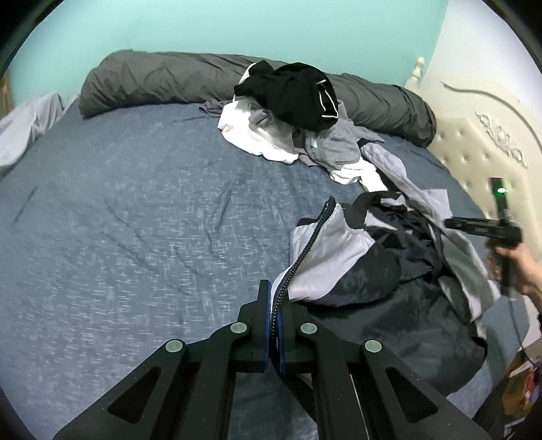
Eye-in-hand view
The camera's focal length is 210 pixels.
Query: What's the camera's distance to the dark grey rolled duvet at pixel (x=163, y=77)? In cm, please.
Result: approximately 52.4 centimetres
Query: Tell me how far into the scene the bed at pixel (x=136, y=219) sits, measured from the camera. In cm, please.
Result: approximately 29.6 centimetres
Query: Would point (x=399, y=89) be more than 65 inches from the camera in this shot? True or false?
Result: false
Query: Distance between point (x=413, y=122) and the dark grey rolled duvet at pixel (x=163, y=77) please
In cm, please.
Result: approximately 114.5 centimetres
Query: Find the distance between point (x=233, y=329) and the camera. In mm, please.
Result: approximately 77 millimetres
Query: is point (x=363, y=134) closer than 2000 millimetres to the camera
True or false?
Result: true
